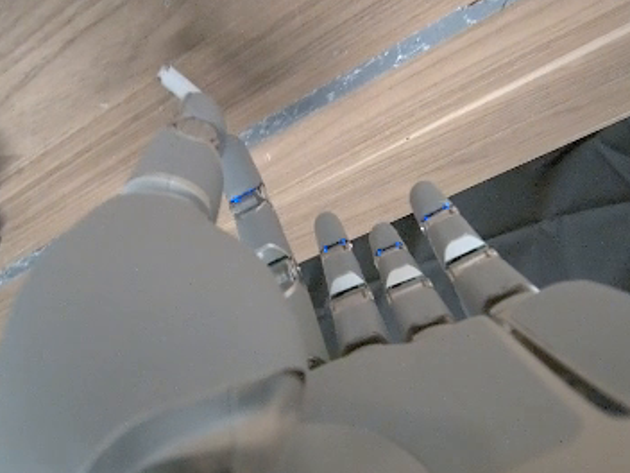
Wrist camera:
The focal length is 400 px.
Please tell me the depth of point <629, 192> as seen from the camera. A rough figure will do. 18 inches.
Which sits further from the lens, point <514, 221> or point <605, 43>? Point <514, 221>.
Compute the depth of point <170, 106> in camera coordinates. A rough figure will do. 8 inches.
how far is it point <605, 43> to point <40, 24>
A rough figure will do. 14 inches.
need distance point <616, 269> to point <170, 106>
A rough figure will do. 19 inches.
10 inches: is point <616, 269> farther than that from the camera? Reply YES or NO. YES.
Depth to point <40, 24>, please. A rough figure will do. 6 inches.
